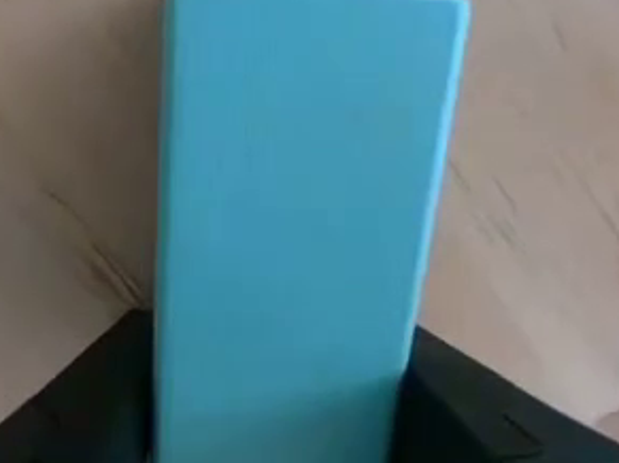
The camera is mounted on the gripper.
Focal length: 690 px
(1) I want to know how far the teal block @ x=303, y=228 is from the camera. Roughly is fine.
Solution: 8 cm
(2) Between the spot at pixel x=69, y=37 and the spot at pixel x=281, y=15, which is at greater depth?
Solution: the spot at pixel x=69, y=37
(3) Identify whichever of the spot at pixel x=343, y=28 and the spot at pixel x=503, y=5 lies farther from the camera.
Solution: the spot at pixel x=503, y=5
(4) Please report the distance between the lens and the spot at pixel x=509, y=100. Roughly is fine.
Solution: 11 cm
